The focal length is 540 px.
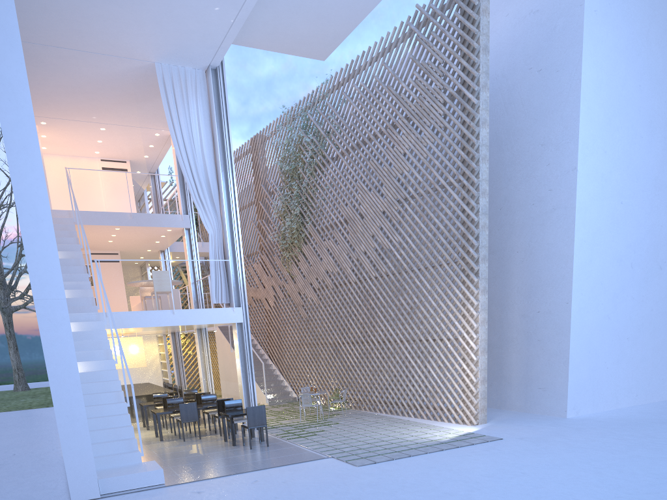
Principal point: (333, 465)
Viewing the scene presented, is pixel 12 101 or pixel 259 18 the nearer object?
pixel 12 101

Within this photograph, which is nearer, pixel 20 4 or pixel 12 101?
pixel 12 101

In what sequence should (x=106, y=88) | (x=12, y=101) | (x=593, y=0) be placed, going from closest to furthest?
(x=12, y=101)
(x=593, y=0)
(x=106, y=88)

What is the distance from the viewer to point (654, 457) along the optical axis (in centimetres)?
405

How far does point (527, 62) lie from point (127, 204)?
5701 mm

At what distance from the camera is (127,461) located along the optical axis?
170 inches

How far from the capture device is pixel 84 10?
4.37 m

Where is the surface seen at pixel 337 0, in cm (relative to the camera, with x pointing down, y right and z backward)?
(-419, 4, -483)

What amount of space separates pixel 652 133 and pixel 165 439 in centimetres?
618

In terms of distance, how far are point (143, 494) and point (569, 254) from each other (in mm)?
4761

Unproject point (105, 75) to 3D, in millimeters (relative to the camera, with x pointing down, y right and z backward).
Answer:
(-3966, -2323, -5454)

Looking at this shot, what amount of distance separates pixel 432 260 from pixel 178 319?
2.79 m

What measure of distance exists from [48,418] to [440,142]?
6987 mm

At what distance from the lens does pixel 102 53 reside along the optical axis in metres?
5.03

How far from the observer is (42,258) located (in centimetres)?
344

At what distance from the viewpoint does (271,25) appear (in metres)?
5.15

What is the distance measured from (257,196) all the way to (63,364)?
20.9 ft

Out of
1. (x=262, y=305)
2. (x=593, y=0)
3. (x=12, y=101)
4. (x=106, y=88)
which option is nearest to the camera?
(x=12, y=101)

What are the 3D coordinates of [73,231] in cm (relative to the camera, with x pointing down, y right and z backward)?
(-278, -309, -638)

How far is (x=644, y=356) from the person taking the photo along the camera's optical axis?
20.6ft

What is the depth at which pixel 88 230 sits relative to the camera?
7.07 m

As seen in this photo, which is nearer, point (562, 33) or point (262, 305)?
point (562, 33)

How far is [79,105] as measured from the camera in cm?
609
